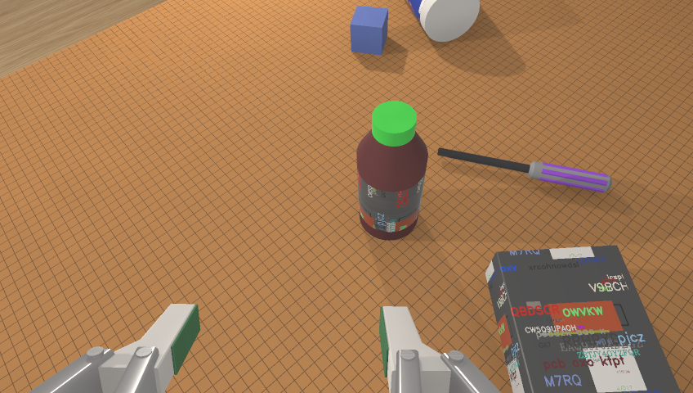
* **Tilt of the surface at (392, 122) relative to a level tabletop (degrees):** 0
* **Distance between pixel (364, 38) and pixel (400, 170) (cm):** 26.0
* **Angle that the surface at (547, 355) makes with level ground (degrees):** 0
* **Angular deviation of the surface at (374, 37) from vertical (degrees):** 0
